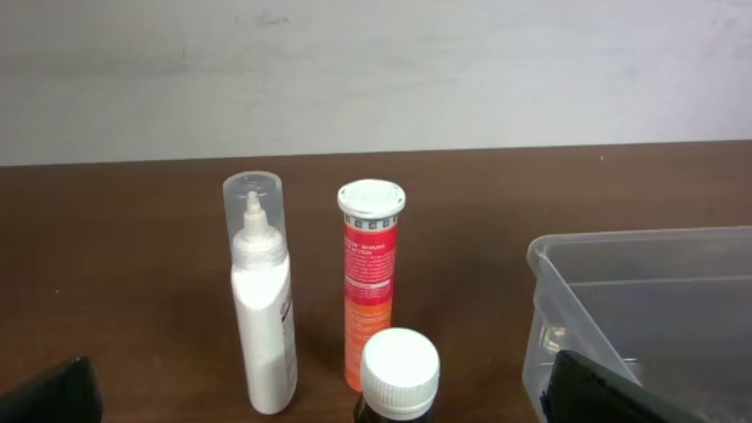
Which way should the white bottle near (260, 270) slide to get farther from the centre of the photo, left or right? left
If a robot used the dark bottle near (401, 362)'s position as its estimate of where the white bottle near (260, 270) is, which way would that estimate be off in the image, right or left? right
